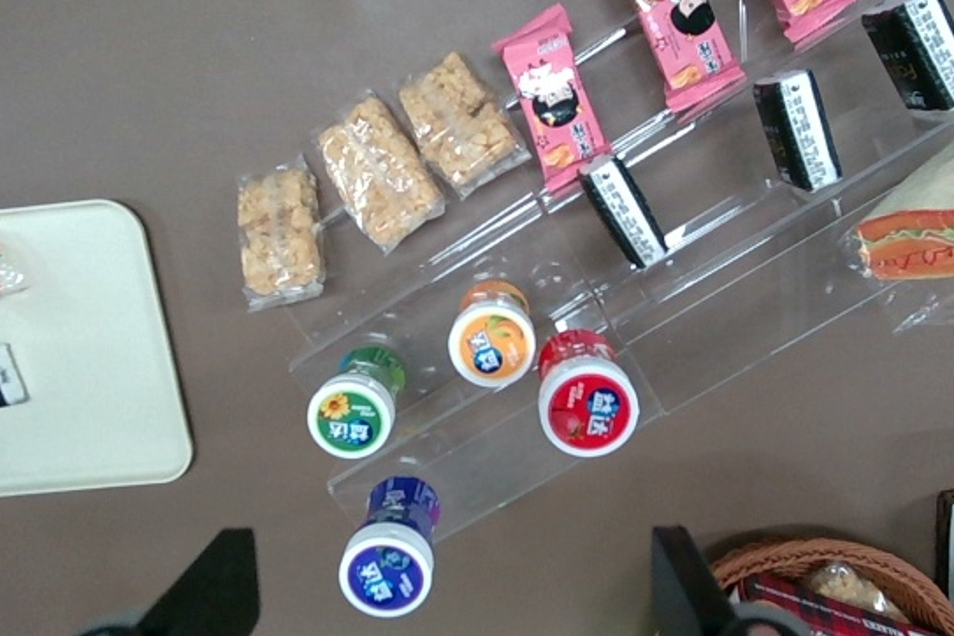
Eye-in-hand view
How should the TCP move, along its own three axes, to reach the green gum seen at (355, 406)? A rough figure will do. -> 3 in left; 2 in down; 11 in forward
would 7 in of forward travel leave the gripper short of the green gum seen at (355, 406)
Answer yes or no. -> yes
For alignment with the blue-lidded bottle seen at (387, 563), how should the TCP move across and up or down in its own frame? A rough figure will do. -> 2 in left; 5 in down
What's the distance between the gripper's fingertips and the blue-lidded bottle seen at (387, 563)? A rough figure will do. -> 11 in
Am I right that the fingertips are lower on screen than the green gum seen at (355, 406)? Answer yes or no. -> yes
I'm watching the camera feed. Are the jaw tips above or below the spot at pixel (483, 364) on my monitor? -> below
